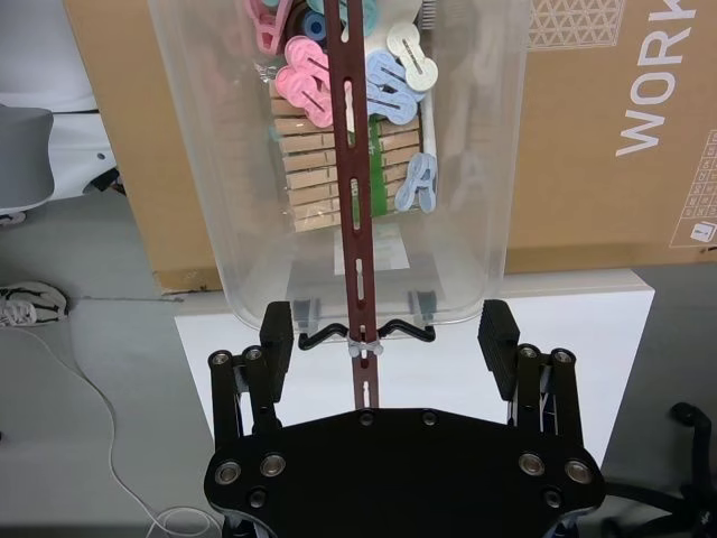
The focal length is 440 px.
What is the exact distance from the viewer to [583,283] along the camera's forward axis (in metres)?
0.462

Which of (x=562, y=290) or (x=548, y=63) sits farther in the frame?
(x=562, y=290)

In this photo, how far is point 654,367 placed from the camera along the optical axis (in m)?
1.247

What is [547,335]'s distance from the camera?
474 mm

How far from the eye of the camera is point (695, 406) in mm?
1312

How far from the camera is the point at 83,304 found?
109.6 cm

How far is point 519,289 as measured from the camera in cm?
46.2

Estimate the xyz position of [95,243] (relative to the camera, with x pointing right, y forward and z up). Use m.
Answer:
(-0.607, 1.015, 0.060)

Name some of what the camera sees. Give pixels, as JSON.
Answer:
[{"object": "basket", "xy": [236, 168]}, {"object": "handle", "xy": [353, 202]}]

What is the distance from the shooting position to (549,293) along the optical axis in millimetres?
455

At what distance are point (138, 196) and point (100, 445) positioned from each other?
125.5 centimetres

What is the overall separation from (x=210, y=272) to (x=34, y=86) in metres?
0.295

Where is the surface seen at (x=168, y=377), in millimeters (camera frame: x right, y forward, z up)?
(-526, 1225, -301)

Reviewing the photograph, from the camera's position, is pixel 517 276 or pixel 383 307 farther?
pixel 517 276

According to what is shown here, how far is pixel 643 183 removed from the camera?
1.404ft

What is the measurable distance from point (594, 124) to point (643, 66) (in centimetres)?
5.7

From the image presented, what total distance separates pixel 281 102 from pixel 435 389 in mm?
357

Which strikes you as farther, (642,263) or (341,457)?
(642,263)
